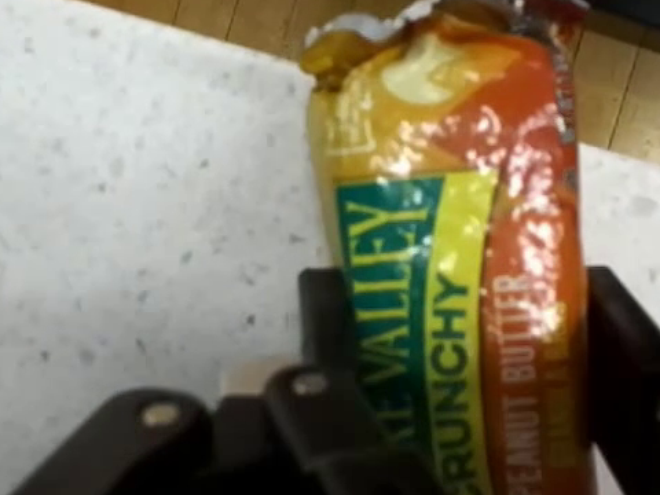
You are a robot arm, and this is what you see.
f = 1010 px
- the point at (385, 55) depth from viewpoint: 15.3 cm
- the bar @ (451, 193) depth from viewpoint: 14.9 cm
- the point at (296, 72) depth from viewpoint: 19.1 cm
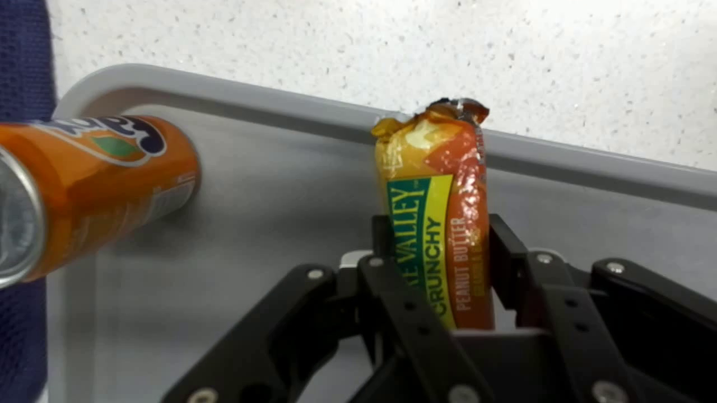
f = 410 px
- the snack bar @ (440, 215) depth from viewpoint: 14.8 cm
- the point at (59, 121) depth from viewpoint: 16.1 cm
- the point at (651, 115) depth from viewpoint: 20.9 cm
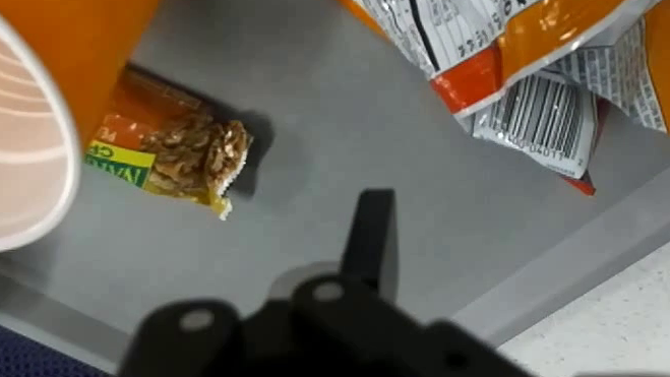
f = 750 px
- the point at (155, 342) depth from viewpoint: 11.0 cm
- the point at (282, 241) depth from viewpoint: 36.0 cm
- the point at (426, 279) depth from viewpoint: 35.8 cm
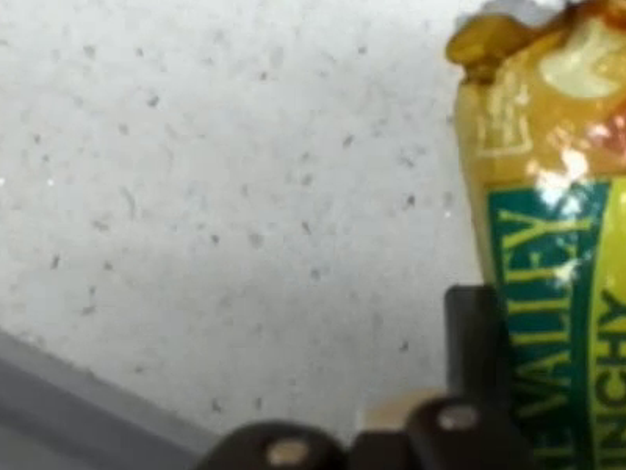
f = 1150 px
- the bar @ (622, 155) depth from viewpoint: 14.4 cm
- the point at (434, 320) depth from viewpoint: 22.7 cm
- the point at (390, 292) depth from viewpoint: 22.8 cm
